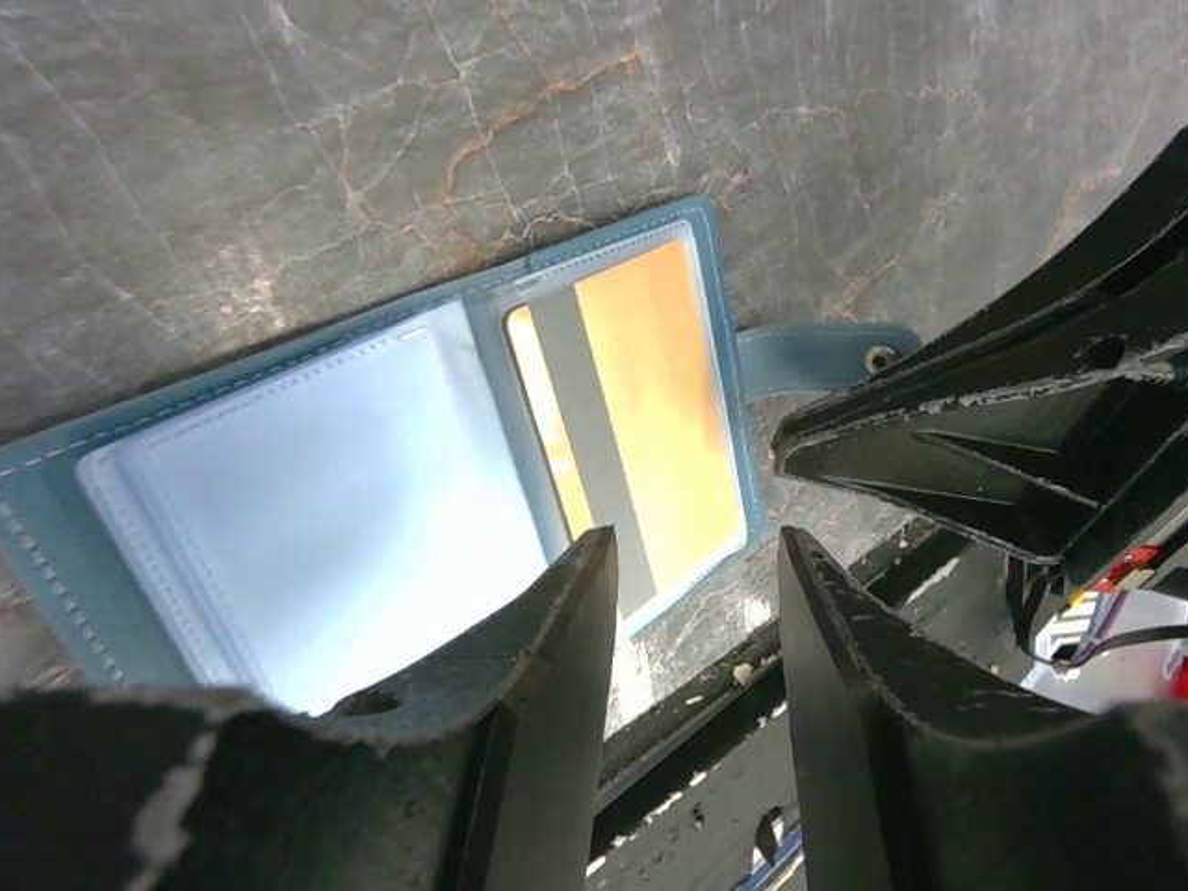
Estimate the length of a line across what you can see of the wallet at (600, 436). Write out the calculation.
Real size ≈ 19.5 cm
Opposite edges: (54, 627), (906, 330)
Size in pixels = √((906 − 54)² + (627 − 330)²) = 902 px
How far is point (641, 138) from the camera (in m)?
0.193
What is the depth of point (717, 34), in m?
0.204
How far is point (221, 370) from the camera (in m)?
0.137
